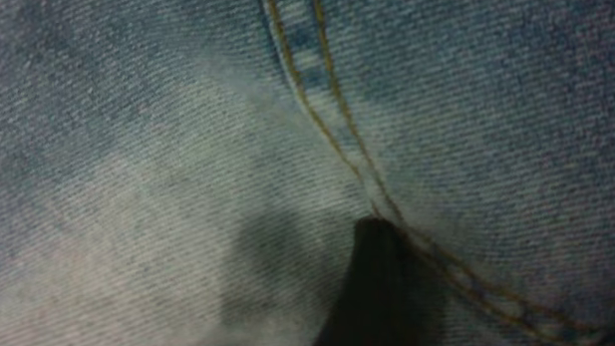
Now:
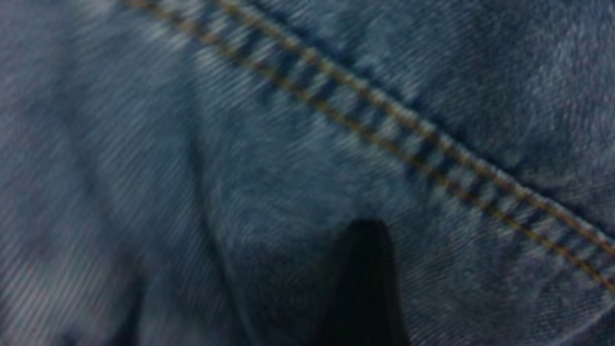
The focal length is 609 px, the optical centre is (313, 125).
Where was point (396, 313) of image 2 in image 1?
on the gripper
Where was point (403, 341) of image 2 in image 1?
on the gripper
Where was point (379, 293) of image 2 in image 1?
on the gripper
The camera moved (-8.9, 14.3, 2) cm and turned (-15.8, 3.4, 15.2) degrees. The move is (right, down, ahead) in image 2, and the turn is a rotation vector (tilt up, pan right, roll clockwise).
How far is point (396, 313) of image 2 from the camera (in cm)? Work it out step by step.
Match in image 1: it moves with the camera, so can't triangulate
Depth by eye ≈ 9.3 cm
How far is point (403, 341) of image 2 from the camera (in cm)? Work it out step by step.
Match in image 1: it moves with the camera, so can't triangulate
Depth by eye ≈ 8.3 cm
